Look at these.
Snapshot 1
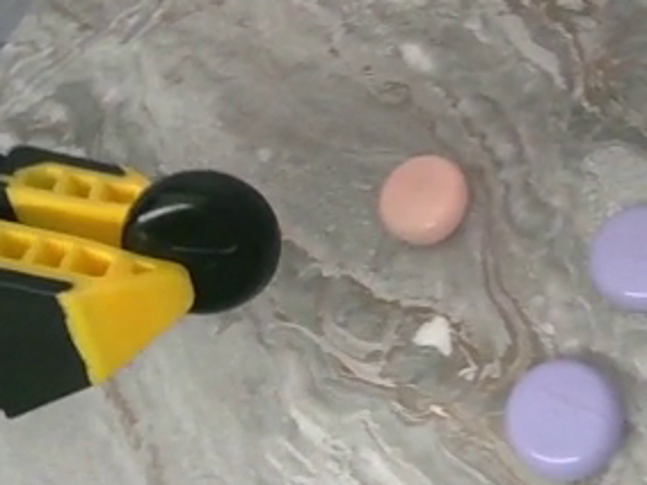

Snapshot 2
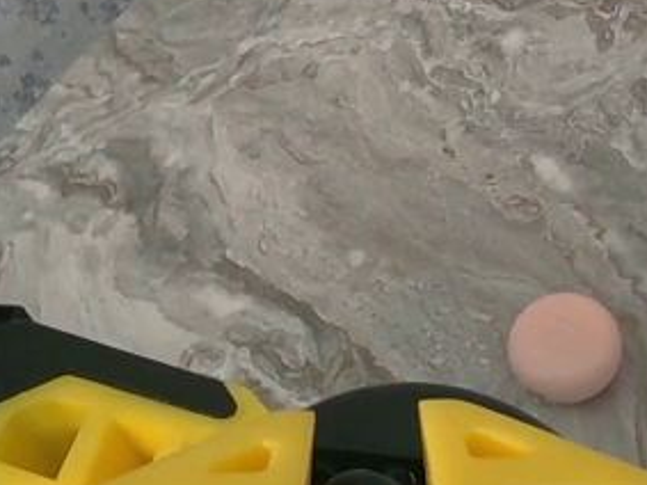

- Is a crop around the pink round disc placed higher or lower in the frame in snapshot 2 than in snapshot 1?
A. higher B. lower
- B.
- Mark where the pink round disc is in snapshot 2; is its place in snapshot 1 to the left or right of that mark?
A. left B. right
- A.
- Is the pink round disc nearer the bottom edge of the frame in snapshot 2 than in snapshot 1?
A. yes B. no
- A.
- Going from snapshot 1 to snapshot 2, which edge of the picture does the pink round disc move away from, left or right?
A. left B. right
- A.
